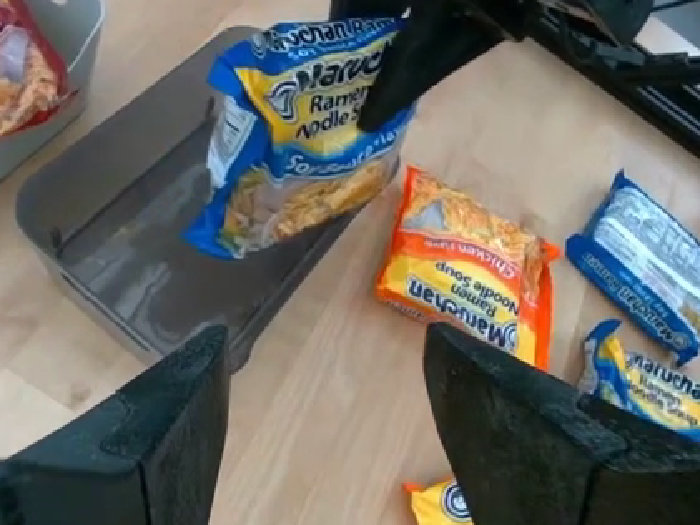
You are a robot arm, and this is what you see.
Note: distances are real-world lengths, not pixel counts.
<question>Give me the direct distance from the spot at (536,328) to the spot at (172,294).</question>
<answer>10.2 in</answer>
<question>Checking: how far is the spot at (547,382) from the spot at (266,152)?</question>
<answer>6.4 in</answer>
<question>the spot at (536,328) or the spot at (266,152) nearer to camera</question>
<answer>the spot at (266,152)</answer>
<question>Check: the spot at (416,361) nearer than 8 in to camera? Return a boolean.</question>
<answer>false</answer>
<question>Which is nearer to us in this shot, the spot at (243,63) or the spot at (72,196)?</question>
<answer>the spot at (243,63)</answer>
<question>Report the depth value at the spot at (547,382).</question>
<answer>3.2 in</answer>
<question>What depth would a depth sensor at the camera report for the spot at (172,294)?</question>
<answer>13.0 in</answer>
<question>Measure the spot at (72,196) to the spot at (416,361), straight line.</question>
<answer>9.8 in</answer>
